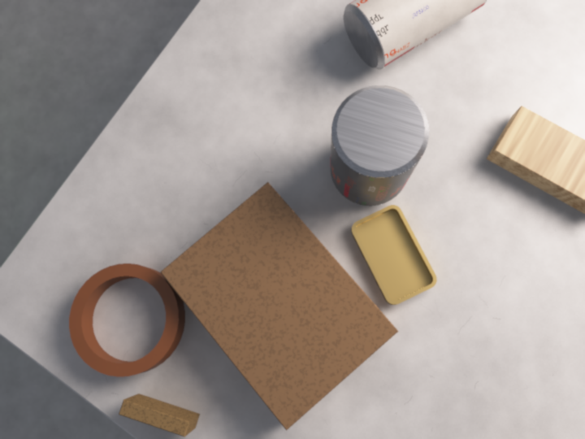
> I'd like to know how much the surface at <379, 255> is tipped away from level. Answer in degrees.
0
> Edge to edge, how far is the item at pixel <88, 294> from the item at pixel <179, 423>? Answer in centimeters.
1.7
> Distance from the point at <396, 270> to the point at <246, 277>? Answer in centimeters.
13.8
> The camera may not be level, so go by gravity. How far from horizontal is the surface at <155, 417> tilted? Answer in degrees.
0
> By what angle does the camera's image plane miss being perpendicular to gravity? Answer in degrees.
11
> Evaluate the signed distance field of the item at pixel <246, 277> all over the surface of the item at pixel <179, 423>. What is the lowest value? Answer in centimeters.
5.7
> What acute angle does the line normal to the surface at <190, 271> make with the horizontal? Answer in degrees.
90
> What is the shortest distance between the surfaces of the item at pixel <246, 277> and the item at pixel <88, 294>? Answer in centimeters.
0.4
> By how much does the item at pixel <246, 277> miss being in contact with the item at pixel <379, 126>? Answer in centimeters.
4.7
